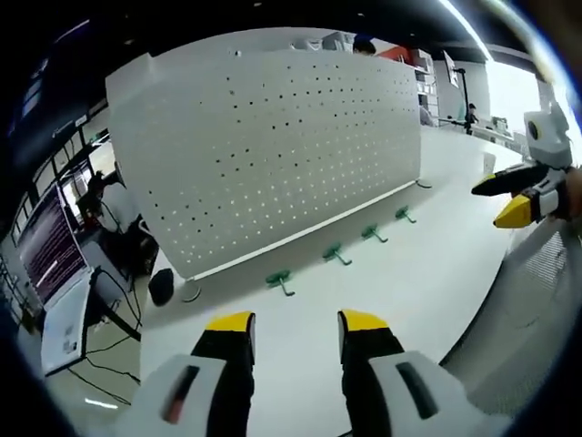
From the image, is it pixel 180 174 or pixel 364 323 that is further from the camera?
pixel 180 174

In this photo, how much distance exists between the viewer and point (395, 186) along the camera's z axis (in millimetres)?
480

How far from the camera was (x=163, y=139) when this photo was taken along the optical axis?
0.226 metres

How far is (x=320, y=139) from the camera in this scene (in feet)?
1.096

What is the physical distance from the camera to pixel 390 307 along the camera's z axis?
230 millimetres

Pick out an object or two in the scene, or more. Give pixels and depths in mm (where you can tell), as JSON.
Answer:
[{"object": "laptop", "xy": [68, 319]}, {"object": "white pegboard mounting plate", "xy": [273, 155], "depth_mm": 314}, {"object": "white table", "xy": [410, 291], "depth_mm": 239}]

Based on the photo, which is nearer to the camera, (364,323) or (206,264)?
(364,323)

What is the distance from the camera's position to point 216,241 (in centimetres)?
34.0

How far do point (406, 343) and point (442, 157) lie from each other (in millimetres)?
883

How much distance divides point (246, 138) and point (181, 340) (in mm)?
353

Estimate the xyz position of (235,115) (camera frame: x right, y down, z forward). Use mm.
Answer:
(-91, -168, 258)

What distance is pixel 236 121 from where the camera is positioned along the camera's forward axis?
0.263 meters

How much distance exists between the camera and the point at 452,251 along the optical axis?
10.61 inches

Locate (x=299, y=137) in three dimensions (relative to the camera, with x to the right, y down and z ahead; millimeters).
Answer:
(10, -149, 317)

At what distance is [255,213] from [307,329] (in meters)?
0.217

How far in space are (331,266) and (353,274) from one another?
4.3 centimetres

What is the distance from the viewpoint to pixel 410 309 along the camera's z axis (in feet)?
0.706
